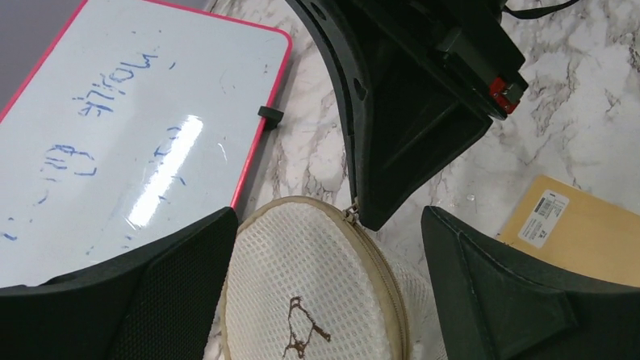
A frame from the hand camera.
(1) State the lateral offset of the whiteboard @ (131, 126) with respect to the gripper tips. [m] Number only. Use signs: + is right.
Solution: -0.249
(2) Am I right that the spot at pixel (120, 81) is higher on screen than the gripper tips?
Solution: yes
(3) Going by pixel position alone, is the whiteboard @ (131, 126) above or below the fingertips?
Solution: above
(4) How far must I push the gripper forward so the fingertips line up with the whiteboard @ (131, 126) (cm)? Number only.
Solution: 23.2
